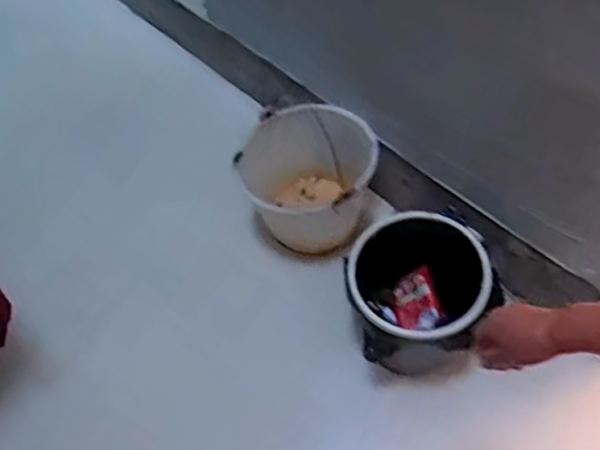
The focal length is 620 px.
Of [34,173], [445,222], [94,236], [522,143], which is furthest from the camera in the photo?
[34,173]

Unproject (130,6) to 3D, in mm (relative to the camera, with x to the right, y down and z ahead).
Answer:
(-553, -711, 2040)

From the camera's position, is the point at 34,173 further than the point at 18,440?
Yes

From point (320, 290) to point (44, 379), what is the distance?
662 mm

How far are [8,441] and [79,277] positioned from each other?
38.5cm

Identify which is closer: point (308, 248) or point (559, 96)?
point (559, 96)

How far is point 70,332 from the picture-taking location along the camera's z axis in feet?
4.724

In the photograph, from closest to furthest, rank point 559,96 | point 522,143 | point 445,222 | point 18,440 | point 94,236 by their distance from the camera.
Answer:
point 559,96
point 522,143
point 445,222
point 18,440
point 94,236

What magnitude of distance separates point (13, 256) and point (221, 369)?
607 millimetres

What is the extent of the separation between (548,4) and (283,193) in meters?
0.906

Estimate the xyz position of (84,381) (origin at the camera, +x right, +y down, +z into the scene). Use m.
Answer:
(-0.493, 0.360, 1.422)

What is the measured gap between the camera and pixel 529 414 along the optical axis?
1.319 meters

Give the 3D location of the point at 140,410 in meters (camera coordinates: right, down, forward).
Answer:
(-0.369, 0.429, 1.433)

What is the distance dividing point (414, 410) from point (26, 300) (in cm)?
95.5

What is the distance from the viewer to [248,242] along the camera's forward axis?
148.7cm

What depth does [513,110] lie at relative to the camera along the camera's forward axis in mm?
1051

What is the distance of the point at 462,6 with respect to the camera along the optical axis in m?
0.939

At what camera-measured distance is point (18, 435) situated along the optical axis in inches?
53.42

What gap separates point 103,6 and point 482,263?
1.623 meters

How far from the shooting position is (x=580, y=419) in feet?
4.157

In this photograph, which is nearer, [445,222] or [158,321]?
[445,222]

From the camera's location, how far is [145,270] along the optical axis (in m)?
1.477

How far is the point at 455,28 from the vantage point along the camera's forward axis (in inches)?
39.16
